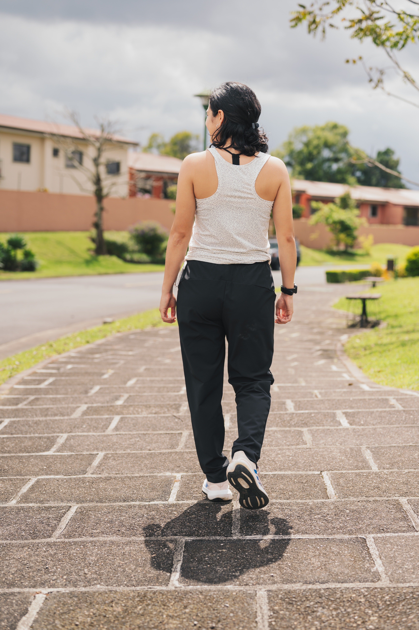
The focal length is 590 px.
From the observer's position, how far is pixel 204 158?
251 cm

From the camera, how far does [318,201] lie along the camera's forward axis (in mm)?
45844

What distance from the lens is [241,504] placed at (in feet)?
7.91

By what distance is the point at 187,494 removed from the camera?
2.81 m

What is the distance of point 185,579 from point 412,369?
443 cm

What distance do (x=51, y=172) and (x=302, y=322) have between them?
92.2 ft

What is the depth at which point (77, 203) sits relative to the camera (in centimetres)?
3136

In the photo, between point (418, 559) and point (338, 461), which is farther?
point (338, 461)

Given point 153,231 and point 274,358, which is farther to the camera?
point 153,231

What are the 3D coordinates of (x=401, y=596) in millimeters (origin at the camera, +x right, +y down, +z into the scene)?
(619, 906, 1889)

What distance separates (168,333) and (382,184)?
70.7 metres

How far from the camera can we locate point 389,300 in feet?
42.4

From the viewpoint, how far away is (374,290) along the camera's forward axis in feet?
50.1

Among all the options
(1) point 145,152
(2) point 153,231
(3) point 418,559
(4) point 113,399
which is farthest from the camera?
(1) point 145,152

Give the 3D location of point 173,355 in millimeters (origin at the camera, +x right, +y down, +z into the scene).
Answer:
(-411, 469, 6715)

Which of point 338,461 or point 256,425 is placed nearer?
point 256,425

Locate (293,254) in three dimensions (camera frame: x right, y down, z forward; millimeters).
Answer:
(383, -273, 2672)

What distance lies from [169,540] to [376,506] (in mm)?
928

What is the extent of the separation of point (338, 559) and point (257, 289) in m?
1.10

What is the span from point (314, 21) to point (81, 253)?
793 inches

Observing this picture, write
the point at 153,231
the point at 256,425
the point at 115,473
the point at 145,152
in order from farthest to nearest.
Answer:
1. the point at 145,152
2. the point at 153,231
3. the point at 115,473
4. the point at 256,425

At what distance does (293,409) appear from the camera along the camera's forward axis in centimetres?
422

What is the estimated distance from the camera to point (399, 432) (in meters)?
3.57
